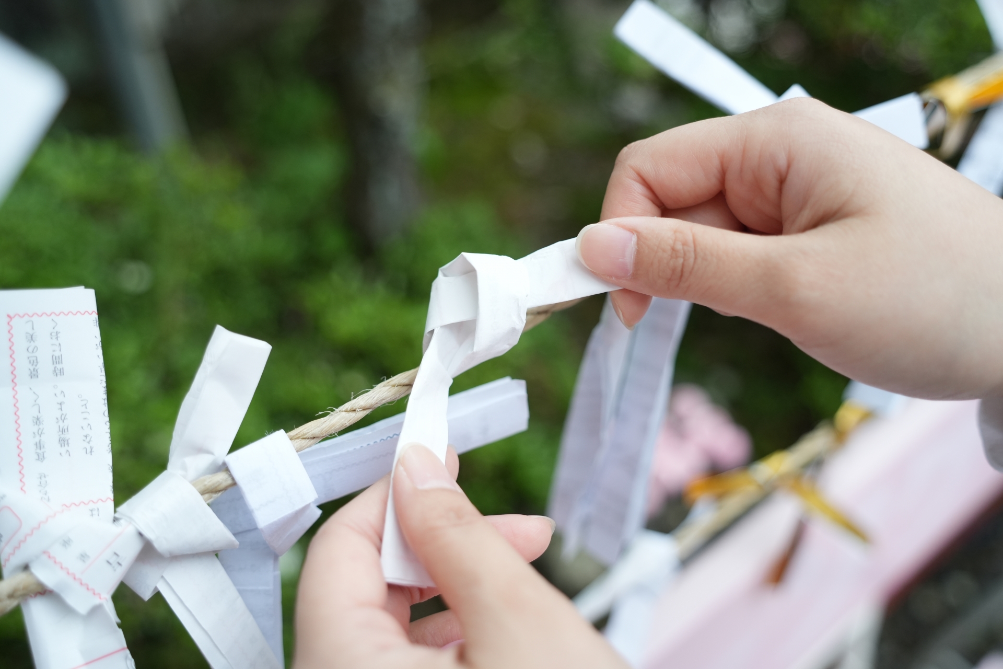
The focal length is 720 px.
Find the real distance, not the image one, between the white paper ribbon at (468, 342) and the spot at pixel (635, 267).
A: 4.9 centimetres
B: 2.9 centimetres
A
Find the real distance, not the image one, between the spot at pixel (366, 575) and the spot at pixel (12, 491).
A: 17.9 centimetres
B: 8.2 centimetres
B
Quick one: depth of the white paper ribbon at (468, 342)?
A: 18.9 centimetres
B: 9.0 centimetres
A
